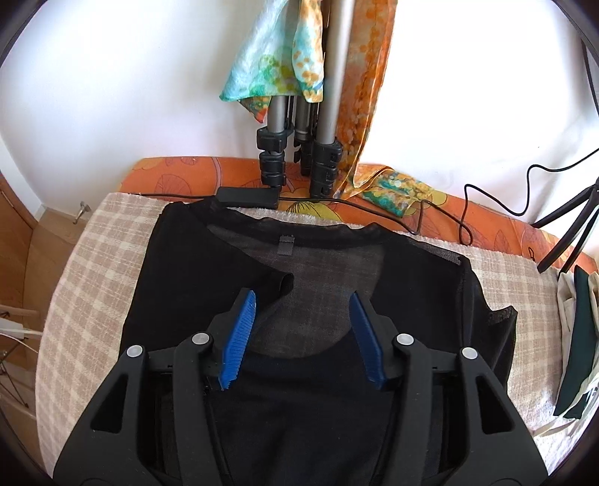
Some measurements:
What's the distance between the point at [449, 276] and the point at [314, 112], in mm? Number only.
184

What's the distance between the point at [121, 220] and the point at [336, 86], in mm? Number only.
277

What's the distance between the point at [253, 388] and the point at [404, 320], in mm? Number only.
126

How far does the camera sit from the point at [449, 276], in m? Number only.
0.176

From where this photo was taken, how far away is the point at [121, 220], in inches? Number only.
8.8

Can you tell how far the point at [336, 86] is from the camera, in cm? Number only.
13.9

